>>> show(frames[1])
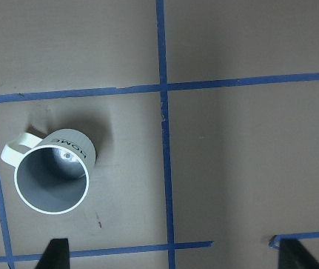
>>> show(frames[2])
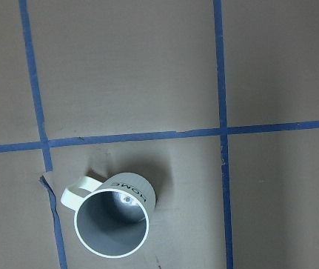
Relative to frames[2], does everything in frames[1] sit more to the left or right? Left.
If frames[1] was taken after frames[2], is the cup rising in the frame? Yes.
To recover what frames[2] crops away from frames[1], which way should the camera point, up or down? Down.
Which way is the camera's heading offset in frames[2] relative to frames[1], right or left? Left.
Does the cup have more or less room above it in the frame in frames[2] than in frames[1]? More.
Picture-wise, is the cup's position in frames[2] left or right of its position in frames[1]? Right.
